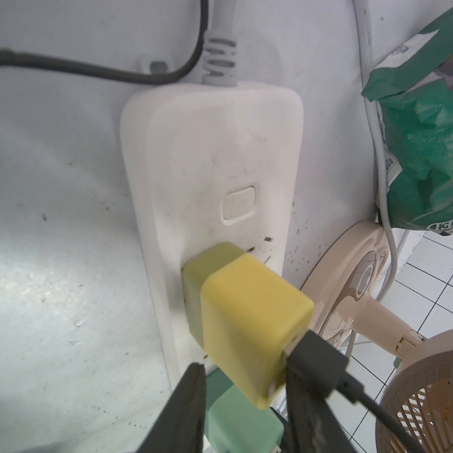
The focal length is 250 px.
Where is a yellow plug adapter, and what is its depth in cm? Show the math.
Pixel: (249, 313)
Edges: (182, 277), (287, 355)
Size in the image = √((287 - 182)² + (355 - 277)²) = 131 px
Real size ≈ 4.6 cm
Distance = focal length × real size / size in the image = 250 × 4.6 / 131 = 8.8 cm
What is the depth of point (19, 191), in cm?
7.6
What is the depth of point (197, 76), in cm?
9.4
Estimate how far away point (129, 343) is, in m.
0.135
